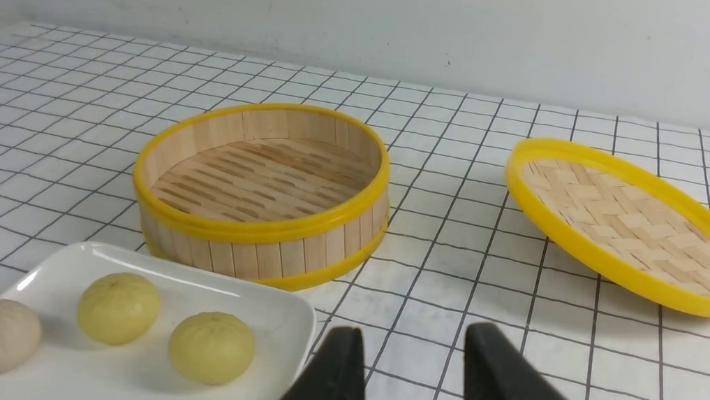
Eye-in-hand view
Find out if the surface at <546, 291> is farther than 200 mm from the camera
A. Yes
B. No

A.

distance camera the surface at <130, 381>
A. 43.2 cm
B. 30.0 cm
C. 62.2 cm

A.

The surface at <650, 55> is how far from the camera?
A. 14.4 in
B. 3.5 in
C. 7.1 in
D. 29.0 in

D.

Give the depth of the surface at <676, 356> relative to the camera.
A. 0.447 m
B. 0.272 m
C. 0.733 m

A.

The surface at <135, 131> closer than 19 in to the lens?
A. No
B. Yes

A.

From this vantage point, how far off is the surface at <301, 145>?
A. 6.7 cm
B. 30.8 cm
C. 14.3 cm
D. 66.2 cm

D.

